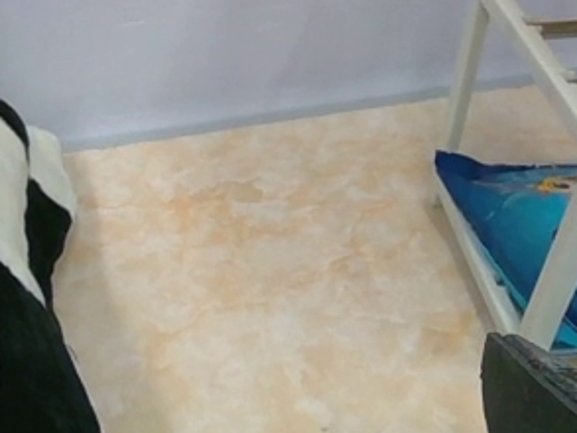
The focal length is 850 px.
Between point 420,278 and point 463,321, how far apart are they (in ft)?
0.155

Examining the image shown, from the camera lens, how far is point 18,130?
22.43 inches

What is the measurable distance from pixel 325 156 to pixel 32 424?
41.6 centimetres

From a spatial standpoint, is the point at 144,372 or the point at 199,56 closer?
the point at 144,372

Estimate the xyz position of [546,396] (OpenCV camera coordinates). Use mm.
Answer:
(36, 25, 121)

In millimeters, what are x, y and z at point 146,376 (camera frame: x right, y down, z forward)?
(-92, 103, 540)

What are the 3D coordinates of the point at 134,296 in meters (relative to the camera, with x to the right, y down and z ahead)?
(-0.108, 0.056, 0.591)

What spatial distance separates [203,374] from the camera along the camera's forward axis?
1.787ft

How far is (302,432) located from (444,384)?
0.100 meters

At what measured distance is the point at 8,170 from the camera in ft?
1.667

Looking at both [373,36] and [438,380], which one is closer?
[438,380]

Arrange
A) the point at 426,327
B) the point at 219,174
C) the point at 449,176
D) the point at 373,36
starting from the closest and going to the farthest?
1. the point at 426,327
2. the point at 449,176
3. the point at 219,174
4. the point at 373,36

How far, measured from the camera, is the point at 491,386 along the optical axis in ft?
0.481

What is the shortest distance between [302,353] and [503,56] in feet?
1.283

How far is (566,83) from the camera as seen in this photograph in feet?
1.470

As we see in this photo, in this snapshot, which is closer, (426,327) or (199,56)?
(426,327)

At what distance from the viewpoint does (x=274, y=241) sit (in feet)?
2.091

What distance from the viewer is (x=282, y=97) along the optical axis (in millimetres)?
771

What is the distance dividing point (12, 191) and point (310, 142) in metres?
0.289

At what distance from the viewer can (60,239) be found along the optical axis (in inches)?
22.51

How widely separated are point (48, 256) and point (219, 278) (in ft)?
0.406

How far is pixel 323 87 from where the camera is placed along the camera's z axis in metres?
0.778

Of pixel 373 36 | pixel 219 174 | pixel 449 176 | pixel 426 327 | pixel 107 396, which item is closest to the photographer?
pixel 107 396
